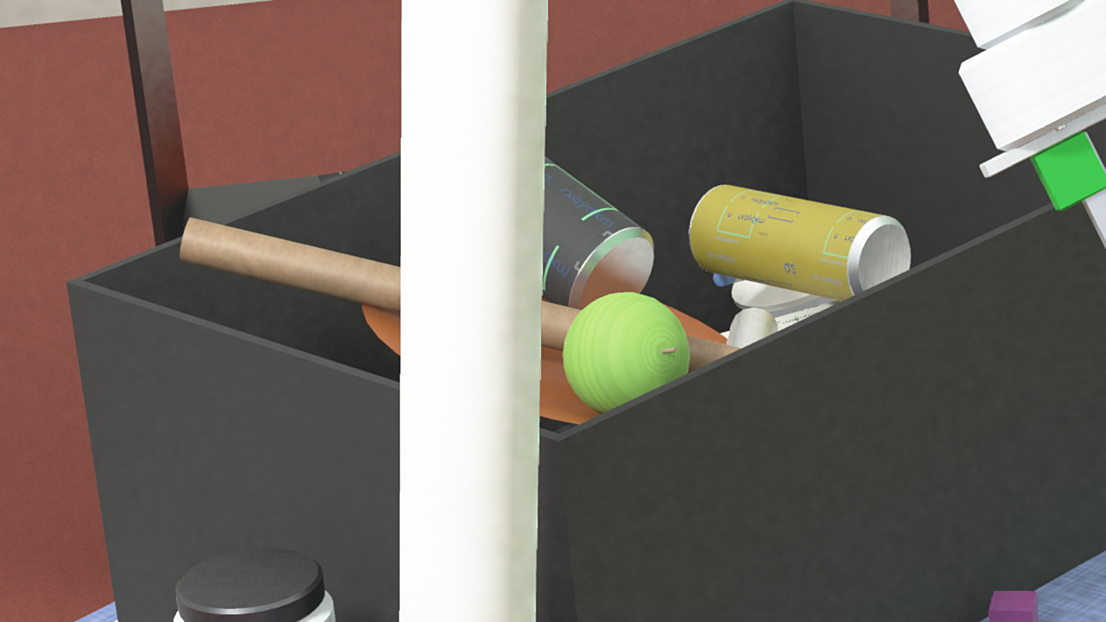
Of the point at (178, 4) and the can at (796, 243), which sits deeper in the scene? point at (178, 4)
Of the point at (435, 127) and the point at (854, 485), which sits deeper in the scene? point at (854, 485)
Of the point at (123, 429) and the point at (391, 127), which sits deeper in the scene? point at (391, 127)
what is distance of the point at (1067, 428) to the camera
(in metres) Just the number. 2.19
